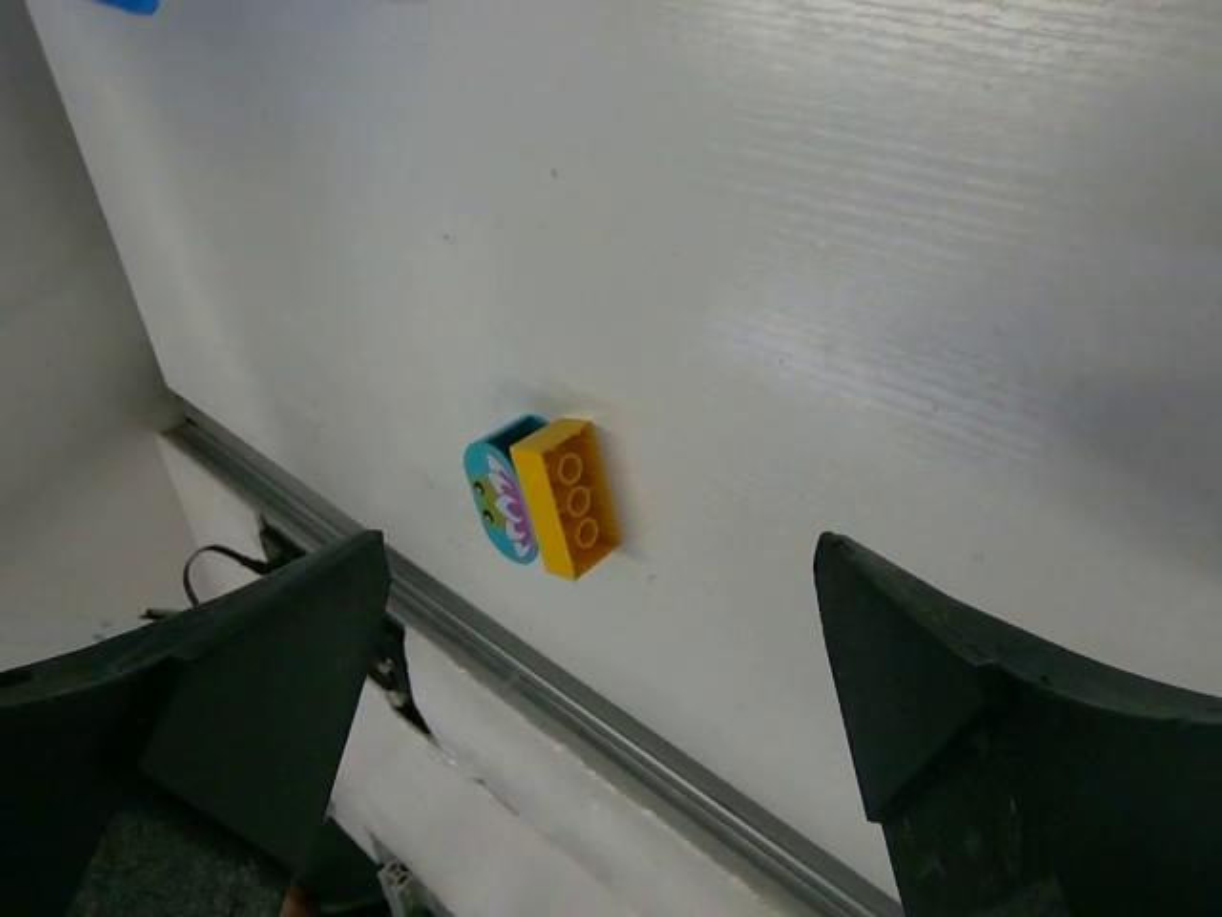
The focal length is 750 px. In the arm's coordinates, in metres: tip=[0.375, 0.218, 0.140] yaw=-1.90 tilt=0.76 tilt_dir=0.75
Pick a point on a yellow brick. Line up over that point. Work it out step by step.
Yellow brick: at (558, 463)
Where the gripper would land: (864, 360)
Gap right in the picture ≈ -0.115 m
Gap up in the picture ≈ -0.073 m
Picture right, in the arm's axes = (cos(yaw), sin(yaw)) = (cos(-1.90), sin(-1.90)) = (-0.323, -0.946)
Picture up, in the arm's axes = (-sin(yaw), cos(yaw)) = (0.946, -0.323)
Move = gap right · picture right + gap up · picture up = -0.115 · (-0.323, -0.946) + (-0.073) · (0.946, -0.323) = (-0.032, 0.132) m
Goal = tip + move = (0.375, 0.218) + (-0.032, 0.132) = (0.343, 0.350) m
Distance to move = √((-0.032)² + 0.132²) = 0.136 m
Already lined up (within 0.02 m)? 0.136 ≥ 0.02, so no
